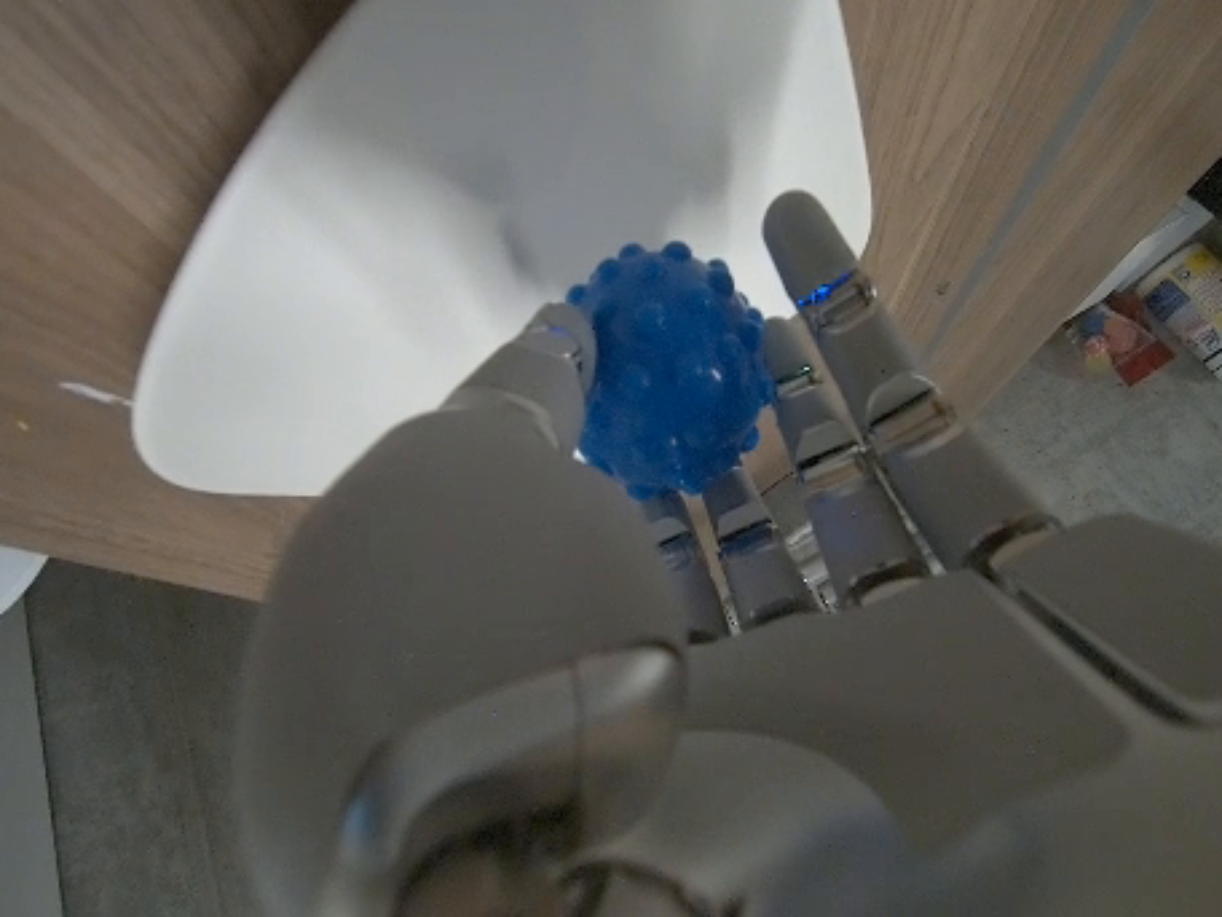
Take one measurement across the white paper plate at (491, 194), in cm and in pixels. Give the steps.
True size ≈ 17.7 cm
Edge pixels: (167, 298), (845, 37)
Apparent size = √((845 - 167)² + (298 - 37)²) = 727 px
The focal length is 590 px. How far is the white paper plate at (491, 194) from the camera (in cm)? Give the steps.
Distance from the camera = focal length · true size / apparent size = 590 · 17.7 / 727 = 14.4 cm
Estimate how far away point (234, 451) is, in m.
0.166
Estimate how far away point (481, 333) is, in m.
0.190
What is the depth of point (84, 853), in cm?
97.7
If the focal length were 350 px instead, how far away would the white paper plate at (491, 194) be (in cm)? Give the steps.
Distance from the camera = focal length · true size / apparent size = 350 · 17.7 / 727 = 8.5 cm
